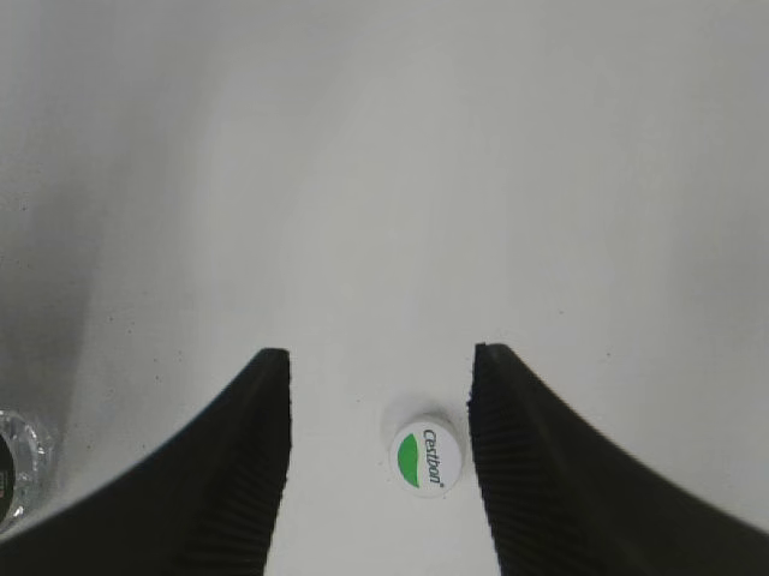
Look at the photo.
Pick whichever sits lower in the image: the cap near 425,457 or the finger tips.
the cap near 425,457

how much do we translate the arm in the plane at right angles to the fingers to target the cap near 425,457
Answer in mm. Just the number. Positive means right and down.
20, 100

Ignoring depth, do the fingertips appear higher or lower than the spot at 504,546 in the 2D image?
higher

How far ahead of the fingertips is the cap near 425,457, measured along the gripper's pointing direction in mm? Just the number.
89

